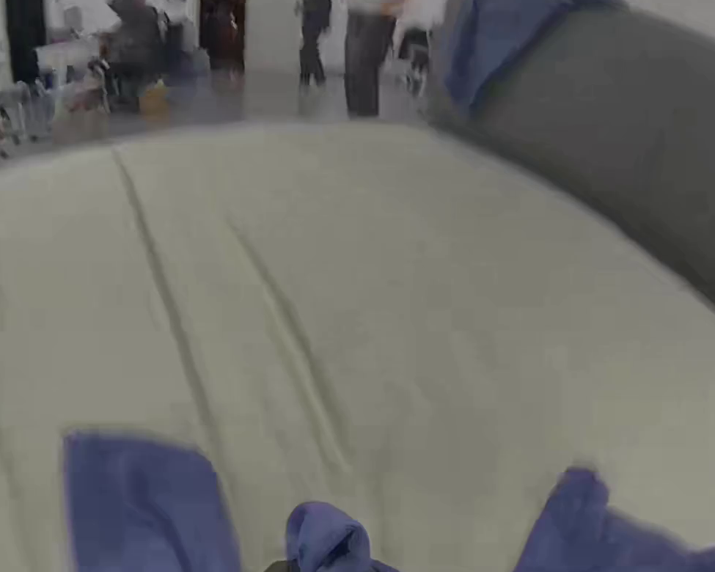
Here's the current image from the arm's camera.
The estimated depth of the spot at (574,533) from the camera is 22.9 centimetres.
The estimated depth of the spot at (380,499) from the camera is 26.0 centimetres.
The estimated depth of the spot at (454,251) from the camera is 58.4 centimetres.
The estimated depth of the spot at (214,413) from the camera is 29.4 centimetres.
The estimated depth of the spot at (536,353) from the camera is 43.0 centimetres.
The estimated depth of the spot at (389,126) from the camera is 123.4 centimetres.
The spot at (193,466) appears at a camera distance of 25.1 centimetres.
